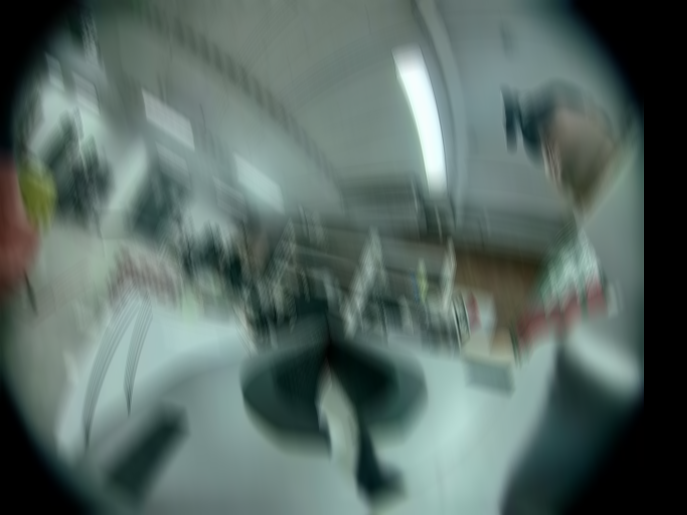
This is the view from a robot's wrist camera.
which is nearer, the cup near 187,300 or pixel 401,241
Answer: cup near 187,300
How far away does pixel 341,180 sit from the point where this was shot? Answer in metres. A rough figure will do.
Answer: 2.5
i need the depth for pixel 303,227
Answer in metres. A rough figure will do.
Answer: 4.4
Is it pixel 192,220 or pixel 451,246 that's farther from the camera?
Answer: pixel 192,220
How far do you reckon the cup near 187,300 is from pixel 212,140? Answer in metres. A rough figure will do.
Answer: 3.7
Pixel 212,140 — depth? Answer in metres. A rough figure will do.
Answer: 2.4
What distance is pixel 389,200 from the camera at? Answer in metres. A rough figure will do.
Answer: 2.2
